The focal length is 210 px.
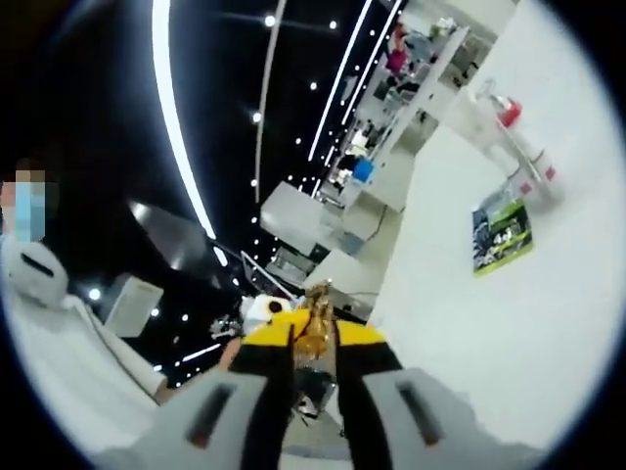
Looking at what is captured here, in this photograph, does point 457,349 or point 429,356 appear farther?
point 429,356

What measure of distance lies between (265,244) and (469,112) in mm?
5470

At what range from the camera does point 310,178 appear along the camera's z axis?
17.028ft

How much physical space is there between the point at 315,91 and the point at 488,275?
4.770 m

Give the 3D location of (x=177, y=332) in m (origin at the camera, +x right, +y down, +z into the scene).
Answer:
(-3.194, 2.333, 3.580)

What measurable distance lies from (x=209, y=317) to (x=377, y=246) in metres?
3.931

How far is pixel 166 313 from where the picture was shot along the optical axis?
3045 mm

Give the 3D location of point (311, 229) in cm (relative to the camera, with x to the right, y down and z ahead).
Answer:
(-5.9, -6.4, 438.7)

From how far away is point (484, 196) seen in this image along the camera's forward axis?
294 millimetres

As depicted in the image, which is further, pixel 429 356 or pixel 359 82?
pixel 359 82

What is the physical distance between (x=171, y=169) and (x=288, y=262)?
379.8 centimetres

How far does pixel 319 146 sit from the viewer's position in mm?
5071

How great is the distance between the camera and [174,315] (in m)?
3.310

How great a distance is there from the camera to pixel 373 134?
4.597 metres

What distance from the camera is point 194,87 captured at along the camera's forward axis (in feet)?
5.049

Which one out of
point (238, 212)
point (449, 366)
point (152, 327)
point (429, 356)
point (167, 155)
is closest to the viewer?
point (449, 366)

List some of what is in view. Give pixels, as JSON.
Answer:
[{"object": "green poster", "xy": [504, 235]}]

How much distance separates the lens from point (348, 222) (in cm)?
378.6
